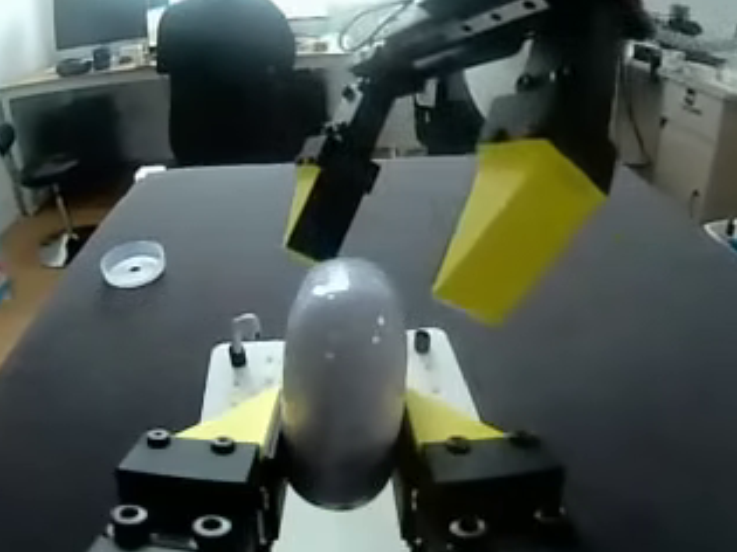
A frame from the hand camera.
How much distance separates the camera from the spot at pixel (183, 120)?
Its depth is about 157.4cm.
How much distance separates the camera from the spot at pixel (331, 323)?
Its depth is about 7.9cm.
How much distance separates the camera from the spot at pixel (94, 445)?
Its depth is about 25.0cm.
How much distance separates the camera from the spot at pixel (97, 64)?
Its depth is about 179.0cm.
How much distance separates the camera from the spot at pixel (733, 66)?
Its depth is about 158.2cm.
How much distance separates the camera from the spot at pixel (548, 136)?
Its depth is about 9.2cm.
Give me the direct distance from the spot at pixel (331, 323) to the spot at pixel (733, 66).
I'd say 238.2cm.
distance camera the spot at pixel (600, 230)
It's 46.9cm away.
